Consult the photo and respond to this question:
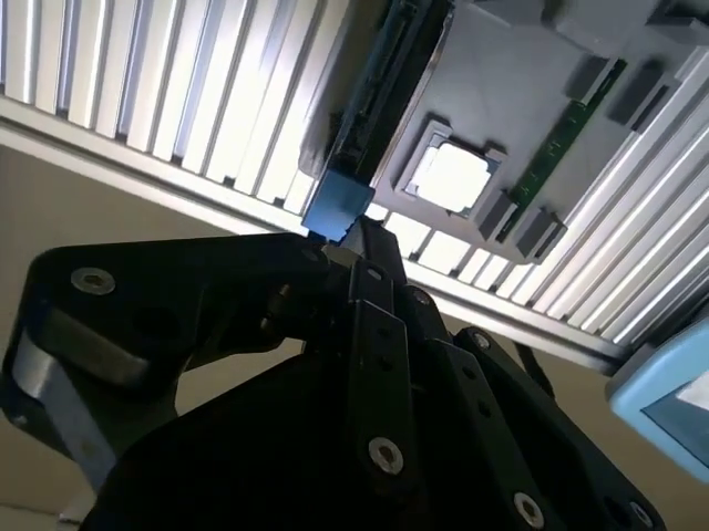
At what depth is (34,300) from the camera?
0.07m

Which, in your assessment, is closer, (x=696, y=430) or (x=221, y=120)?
(x=221, y=120)

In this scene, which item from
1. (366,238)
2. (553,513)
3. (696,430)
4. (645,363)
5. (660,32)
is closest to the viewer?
(553,513)

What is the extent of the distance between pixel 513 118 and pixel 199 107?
215 millimetres

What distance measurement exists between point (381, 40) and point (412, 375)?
112 millimetres

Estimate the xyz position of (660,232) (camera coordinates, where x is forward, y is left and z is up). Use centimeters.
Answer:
(34.7, -24.6, 2.4)

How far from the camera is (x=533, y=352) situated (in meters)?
0.42

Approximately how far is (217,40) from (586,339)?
0.39 m

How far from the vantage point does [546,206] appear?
0.33 metres

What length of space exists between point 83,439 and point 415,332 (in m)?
0.07

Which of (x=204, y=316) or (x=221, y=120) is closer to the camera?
(x=204, y=316)

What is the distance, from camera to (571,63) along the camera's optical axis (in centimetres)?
27.8

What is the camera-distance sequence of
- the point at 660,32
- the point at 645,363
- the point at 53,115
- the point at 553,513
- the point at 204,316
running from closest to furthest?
the point at 553,513
the point at 204,316
the point at 660,32
the point at 53,115
the point at 645,363

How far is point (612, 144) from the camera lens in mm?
305

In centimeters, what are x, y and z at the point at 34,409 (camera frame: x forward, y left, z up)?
(7.5, 5.5, -2.5)

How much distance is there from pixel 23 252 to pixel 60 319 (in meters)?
0.38

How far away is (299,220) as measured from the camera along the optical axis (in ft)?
1.13

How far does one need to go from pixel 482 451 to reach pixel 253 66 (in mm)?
283

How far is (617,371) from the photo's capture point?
420 millimetres

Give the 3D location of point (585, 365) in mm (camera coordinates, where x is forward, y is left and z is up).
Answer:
(422, -225, -99)

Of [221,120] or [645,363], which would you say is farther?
[645,363]

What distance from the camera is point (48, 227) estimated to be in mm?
352

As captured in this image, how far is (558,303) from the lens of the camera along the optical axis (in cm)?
38.6
